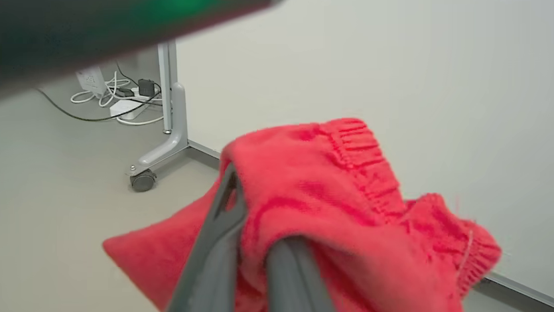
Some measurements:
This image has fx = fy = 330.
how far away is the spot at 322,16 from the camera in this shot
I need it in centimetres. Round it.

Approx. 59 cm

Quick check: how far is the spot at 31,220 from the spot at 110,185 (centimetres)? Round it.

Approx. 20 cm

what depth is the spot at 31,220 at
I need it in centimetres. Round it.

Approx. 72 cm

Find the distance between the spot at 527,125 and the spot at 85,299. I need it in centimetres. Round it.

Approx. 81 cm

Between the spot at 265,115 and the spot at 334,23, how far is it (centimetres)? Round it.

Approx. 26 cm

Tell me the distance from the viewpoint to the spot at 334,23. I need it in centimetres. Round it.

Approx. 59 cm

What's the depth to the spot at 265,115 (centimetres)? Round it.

Approx. 76 cm

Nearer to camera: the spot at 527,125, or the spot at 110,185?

The spot at 527,125

